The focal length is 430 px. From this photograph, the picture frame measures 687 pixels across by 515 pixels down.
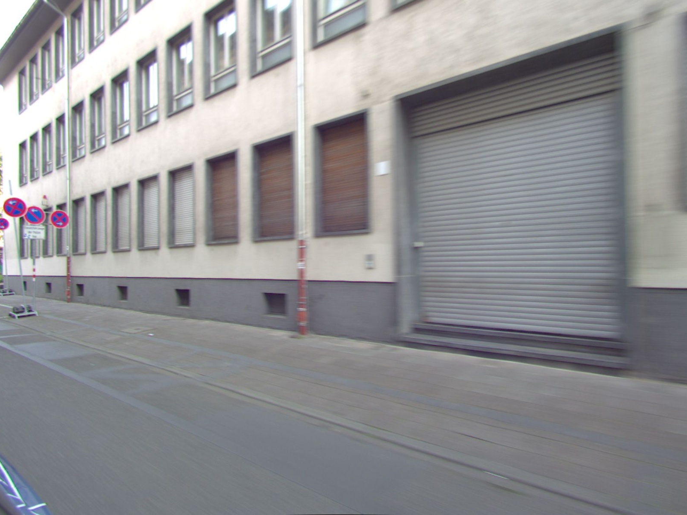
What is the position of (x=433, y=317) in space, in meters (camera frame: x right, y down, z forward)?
(1.42, 0.92, 6.78)

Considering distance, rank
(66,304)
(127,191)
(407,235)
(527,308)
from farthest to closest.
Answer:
(66,304)
(127,191)
(407,235)
(527,308)

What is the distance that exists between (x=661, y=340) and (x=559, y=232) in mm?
1665

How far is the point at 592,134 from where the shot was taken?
537 cm

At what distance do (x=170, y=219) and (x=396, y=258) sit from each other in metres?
7.31

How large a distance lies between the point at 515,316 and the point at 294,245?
13.8 ft

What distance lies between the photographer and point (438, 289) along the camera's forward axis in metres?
6.74

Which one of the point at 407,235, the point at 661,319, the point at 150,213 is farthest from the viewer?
the point at 150,213

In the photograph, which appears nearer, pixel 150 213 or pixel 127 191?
pixel 150 213

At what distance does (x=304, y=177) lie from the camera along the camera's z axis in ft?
26.5

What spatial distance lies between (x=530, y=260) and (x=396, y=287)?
6.49ft

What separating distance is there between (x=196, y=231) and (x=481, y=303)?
23.6ft

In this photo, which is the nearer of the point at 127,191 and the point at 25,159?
the point at 127,191

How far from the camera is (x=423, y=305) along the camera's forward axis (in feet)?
22.6

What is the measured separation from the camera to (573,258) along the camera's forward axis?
5546mm

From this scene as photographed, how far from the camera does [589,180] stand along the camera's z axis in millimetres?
5397

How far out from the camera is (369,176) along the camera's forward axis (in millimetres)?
7312

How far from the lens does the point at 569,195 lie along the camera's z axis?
5.57 metres

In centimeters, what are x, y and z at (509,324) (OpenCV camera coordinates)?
(234, 91, 602)

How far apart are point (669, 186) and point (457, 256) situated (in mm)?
2705

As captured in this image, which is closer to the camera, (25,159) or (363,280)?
(363,280)

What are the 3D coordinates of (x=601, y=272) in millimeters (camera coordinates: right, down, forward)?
(3192, 176, 5308)

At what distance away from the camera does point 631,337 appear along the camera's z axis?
5069 mm
